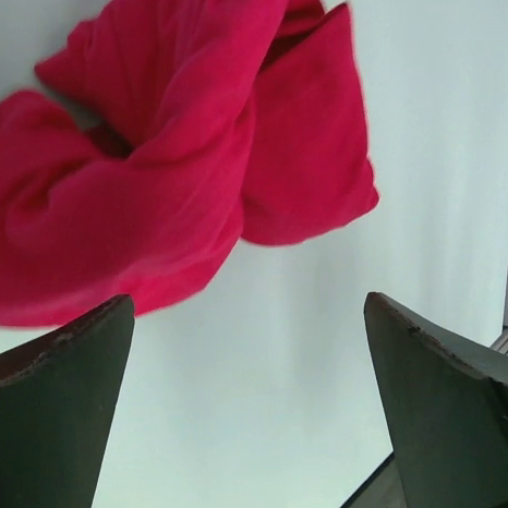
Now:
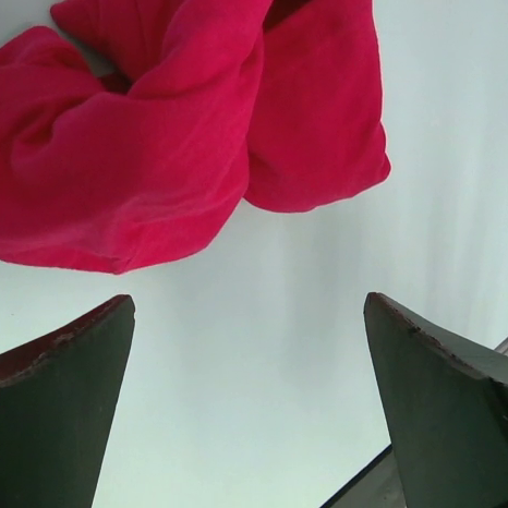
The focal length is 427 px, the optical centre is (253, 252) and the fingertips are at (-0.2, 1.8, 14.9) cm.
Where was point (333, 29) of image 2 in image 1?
[317, 72]
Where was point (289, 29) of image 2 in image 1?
[275, 75]
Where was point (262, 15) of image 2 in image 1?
[253, 75]
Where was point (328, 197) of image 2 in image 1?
[322, 228]
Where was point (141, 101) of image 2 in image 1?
[141, 171]
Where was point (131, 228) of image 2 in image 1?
[130, 284]
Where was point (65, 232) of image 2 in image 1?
[66, 298]
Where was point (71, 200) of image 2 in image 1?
[68, 270]
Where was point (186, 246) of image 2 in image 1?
[184, 290]
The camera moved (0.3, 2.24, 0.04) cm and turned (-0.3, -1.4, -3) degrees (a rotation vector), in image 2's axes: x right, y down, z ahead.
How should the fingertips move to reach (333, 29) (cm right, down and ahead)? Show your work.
Match in image 1: (317, 72)
Lens distortion: small
With the camera's turn undone = (317, 72) rotated by (0.3, 1.4, 3) degrees = (337, 72)
Disparity in y = 72 − 29 = 43 px
Pixels from centre = 72 − 252 = -180 px
Depth = (focal length × move down − pixels from centre × move ahead) ÷ disparity = (427 × 2.24 − (-180) × 0.04) ÷ 43 = (956.48 − (-7.2)) ÷ 43 = 963.68 ÷ 43 = 22.4 cm
Right of the camera = (x − centre x) × depth ÷ focal length = (333 − 253) × 22.4 ÷ 427 = 4.2 cm
Down from the camera = (y − centre y) × depth ÷ focal length = (29 − 252) × 22.4 ÷ 427 = -11.7 cm
From the fingertips = (right, down, depth) − fingertips = (4.2, -11.7, 22.4) − (-0.2, 1.8, 14.9) = (4.4, -13.5, 7.5) cm
Between the fingers? no
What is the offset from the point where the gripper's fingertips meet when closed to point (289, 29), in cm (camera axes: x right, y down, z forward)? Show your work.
Match in image 1: (275, 75)
Lens distortion: small
With the camera's turn undone = (275, 75) rotated by (0.3, 1.4, 3) degrees = (295, 74)
Disparity in y = 74 − 29 = 45 px
Pixels from centre = 74 − 252 = -178 px
Depth = (focal length × move down − pixels from centre × move ahead) ÷ disparity = (427 × 2.24 − (-178) × 0.04) ÷ 45 = (956.48 − (-7.12)) ÷ 45 = 963.6 ÷ 45 = 21.4 cm
Right of the camera = (x − centre x) × depth ÷ focal length = (289 − 253) × 21.4 ÷ 427 = 1.8 cm
Down from the camera = (y − centre y) × depth ÷ focal length = (29 − 252) × 21.4 ÷ 427 = -11.2 cm
From the fingertips = (right, down, depth) − fingertips = (1.8, -11.2, 21.4) − (-0.2, 1.8, 14.9) = (2.0, -13.0, 6.5) cm
Between the fingers? no
